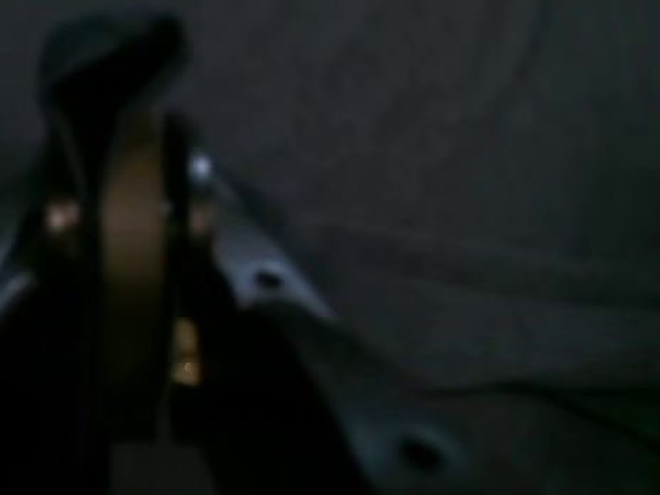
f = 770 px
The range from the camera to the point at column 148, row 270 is 98 millimeters.
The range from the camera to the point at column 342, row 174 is 244 millimeters.
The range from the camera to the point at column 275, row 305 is 83 millimeters.
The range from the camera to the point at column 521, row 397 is 272 millimeters.
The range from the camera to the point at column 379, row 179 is 252 millimeters.
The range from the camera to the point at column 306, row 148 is 238 millimeters.
